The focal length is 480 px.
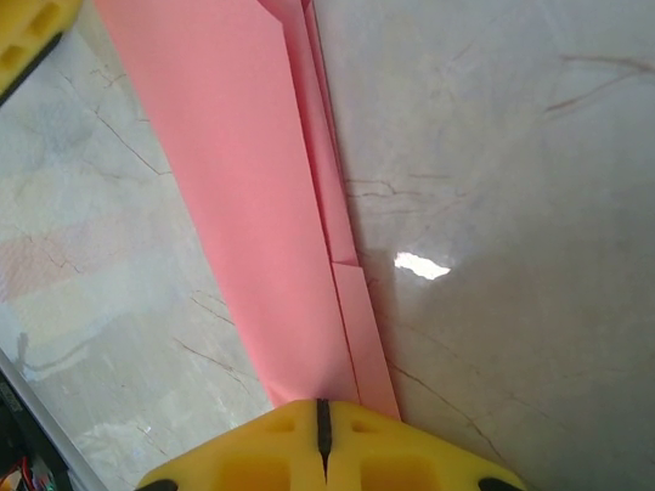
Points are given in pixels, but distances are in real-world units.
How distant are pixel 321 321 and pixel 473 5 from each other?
55mm

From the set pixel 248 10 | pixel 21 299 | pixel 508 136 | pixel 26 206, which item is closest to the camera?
pixel 508 136

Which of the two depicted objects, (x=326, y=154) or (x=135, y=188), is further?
(x=135, y=188)

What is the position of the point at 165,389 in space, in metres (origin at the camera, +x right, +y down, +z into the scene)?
(-0.052, 0.047, 0.153)

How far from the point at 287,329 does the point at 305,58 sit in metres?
0.050

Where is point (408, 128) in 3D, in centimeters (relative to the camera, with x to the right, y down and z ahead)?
(1.1, -1.5, 6.3)

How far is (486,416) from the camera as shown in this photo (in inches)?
2.71

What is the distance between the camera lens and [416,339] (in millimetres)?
73

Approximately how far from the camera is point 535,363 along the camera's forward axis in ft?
0.199

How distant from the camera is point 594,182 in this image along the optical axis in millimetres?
50

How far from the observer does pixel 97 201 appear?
0.143 metres

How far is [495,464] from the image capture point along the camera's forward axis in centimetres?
6.5

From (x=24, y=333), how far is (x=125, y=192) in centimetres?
22.1

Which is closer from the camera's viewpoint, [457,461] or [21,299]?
[457,461]

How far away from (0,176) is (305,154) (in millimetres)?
198

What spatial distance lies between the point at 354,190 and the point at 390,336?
2.4 centimetres

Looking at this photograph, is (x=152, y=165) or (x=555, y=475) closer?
(x=555, y=475)

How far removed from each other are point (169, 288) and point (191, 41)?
2.62 inches

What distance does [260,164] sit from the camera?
8.4 cm

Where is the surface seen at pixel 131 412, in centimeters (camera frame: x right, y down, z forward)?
(-7.8, 6.7, 18.8)

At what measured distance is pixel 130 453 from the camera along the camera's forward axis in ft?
0.685

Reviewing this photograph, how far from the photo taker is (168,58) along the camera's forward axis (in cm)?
9.2

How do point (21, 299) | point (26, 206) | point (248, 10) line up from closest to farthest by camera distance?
point (248, 10) < point (26, 206) < point (21, 299)
